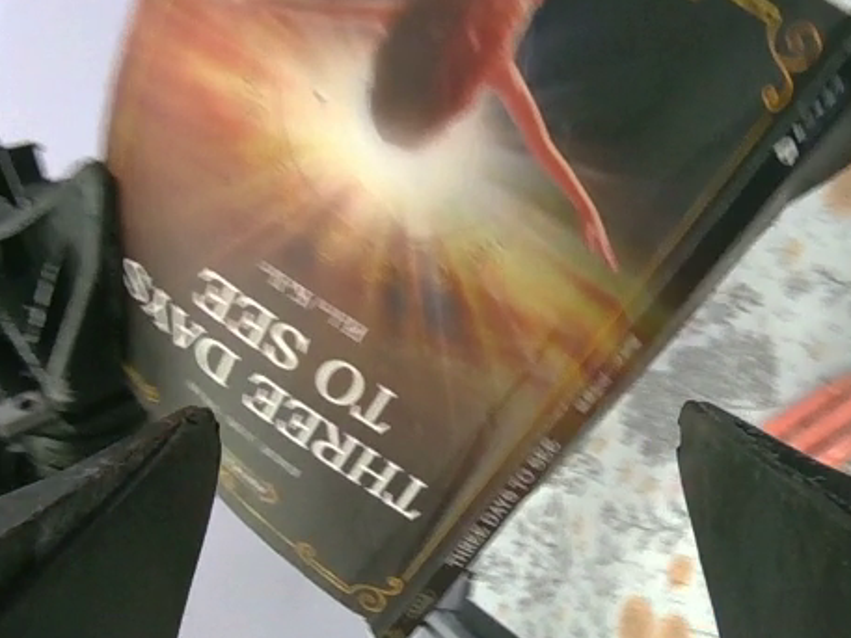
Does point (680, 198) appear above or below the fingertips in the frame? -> above
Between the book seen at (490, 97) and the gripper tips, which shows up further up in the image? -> the book seen at (490, 97)
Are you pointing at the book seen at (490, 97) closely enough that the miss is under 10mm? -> no
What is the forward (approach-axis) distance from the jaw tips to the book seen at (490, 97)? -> 7.3cm
